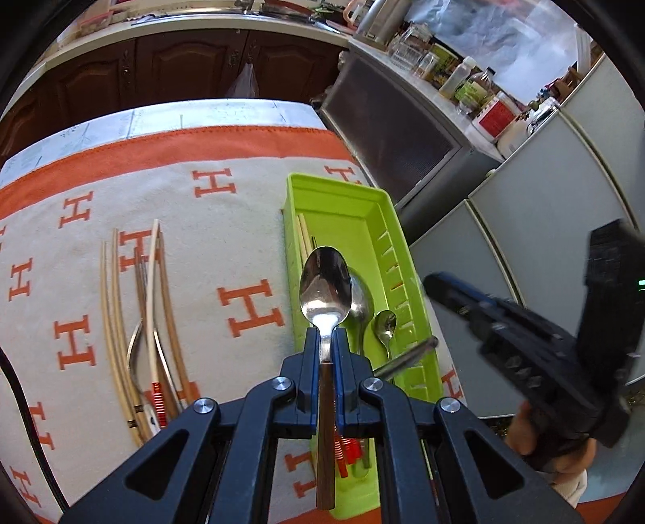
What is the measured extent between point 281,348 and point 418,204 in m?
0.554

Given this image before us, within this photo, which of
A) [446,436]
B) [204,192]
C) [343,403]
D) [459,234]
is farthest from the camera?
[459,234]

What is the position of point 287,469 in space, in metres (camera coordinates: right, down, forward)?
(-0.027, 0.157, 0.152)

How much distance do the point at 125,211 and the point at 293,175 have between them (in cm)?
18.0

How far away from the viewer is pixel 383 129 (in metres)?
0.623

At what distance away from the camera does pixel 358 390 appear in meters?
0.074

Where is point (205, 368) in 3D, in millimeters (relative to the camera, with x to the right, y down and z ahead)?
(-89, 73, 168)

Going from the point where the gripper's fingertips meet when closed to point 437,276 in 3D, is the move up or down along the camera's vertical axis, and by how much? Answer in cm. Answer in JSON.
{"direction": "up", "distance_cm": 3.3}

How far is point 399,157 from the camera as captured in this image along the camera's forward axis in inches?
23.83

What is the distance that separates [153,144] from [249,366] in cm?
29.4

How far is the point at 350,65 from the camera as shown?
64.3 centimetres

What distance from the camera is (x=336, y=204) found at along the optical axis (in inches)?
10.64

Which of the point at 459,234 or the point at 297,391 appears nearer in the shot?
the point at 297,391

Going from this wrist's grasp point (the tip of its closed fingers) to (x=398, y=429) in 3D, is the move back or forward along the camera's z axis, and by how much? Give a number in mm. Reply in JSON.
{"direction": "back", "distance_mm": 78}

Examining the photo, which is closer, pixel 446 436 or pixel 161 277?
pixel 446 436

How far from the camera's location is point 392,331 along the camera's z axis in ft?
0.754

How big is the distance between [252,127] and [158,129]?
0.465ft

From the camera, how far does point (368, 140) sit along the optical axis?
685 mm

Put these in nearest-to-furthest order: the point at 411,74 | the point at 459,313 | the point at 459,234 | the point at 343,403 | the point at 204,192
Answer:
the point at 343,403 → the point at 459,313 → the point at 204,192 → the point at 459,234 → the point at 411,74

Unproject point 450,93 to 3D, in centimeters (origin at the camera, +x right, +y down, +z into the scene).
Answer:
(41.9, -58.2, 56.0)

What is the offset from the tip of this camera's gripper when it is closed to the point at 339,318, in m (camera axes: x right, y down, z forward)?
(0.010, -0.011, -0.001)

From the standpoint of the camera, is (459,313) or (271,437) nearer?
(271,437)

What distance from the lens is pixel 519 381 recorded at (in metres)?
0.091

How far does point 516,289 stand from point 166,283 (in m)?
0.603

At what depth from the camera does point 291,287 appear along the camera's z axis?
0.218 metres

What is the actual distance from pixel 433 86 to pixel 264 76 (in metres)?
0.589

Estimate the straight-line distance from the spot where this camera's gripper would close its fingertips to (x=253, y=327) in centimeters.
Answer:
8.7
